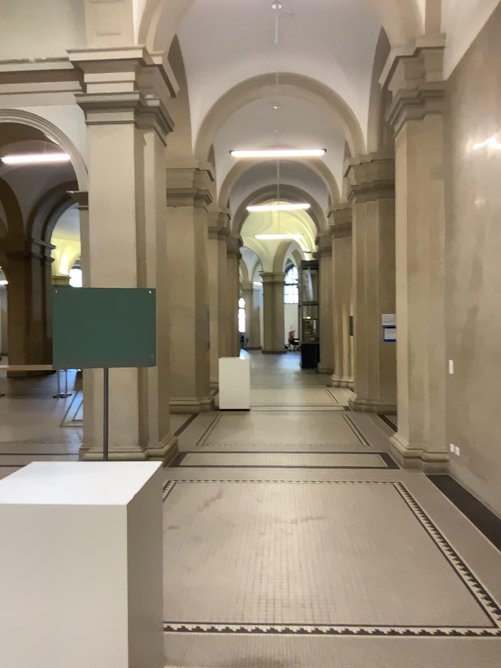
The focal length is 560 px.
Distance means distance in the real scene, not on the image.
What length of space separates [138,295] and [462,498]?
362cm

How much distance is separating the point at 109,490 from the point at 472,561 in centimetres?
276

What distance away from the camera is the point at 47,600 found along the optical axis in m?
1.97

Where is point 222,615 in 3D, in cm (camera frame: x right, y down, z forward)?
(-15, 159, 306)

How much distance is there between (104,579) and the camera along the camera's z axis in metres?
1.96

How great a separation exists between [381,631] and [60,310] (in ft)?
7.59

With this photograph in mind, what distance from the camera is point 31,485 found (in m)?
2.12

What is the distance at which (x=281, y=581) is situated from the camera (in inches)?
136

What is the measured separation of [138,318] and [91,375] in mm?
369

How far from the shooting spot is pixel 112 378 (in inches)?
111

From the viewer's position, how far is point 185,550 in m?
3.92

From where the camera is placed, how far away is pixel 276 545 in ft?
13.2

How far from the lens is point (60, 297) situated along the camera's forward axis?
2.75 meters

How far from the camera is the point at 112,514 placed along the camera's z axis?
1.97 metres

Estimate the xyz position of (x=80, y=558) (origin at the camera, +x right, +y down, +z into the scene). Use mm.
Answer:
(-594, 817, 1959)

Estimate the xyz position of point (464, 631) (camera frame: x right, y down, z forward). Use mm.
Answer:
(1104, 1565, 2855)
